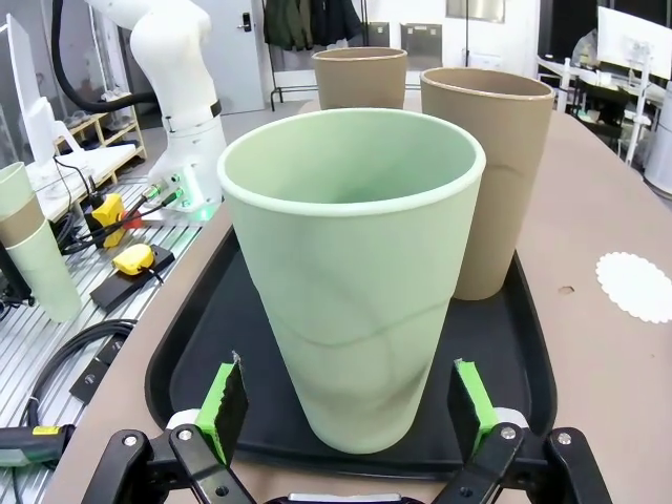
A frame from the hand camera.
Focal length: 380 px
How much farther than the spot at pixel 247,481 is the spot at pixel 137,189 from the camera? 0.643 m.
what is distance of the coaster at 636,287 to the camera 0.272 m.
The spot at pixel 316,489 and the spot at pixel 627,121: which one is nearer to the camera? The spot at pixel 316,489.
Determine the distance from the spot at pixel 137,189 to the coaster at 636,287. 0.964 m.
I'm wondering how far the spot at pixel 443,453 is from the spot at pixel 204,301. 0.210 m.
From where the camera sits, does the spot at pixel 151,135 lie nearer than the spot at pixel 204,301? No.
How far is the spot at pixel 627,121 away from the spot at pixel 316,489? 3.108 m.
